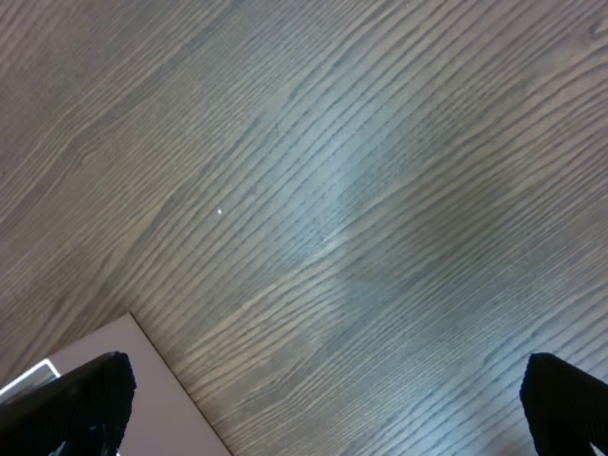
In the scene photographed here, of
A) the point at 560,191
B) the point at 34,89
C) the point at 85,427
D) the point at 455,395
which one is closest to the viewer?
the point at 85,427

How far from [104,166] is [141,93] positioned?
77 millimetres

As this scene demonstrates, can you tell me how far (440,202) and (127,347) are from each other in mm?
304

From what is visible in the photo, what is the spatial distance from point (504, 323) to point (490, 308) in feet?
0.06

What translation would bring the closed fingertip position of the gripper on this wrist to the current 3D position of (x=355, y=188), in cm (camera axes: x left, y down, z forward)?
(-4.0, -6.9, 25.5)

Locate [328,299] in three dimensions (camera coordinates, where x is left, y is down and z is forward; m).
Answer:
(-0.023, 0.064, 0.367)

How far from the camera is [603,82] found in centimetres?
30.4

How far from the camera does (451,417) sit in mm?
360

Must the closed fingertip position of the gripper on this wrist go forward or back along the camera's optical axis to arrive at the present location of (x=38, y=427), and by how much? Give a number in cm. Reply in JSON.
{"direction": "back", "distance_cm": 2.6}

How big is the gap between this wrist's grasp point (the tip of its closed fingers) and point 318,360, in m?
0.29

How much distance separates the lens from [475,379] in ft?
1.15

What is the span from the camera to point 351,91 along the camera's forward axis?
1.116 ft

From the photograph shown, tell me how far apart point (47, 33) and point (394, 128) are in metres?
0.33

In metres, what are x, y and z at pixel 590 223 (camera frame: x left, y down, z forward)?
(-0.231, -0.004, 0.319)

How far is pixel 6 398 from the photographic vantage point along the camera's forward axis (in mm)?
323

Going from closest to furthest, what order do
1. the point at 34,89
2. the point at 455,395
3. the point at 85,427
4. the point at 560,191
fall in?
the point at 85,427 < the point at 560,191 < the point at 455,395 < the point at 34,89

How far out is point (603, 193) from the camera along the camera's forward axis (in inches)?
12.37

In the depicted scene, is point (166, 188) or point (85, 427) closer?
point (85, 427)

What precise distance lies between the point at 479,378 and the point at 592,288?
0.12m

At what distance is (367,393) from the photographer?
37.1cm

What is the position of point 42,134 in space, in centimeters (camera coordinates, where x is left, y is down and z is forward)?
(24.8, -8.9, 39.8)

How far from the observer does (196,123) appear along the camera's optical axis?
0.37 metres

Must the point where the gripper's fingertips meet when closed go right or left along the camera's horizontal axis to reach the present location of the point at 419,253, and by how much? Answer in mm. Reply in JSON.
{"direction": "right", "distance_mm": 95}

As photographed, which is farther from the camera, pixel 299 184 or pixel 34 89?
pixel 34 89

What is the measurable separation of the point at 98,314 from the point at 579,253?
441 millimetres

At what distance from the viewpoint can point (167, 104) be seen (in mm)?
371
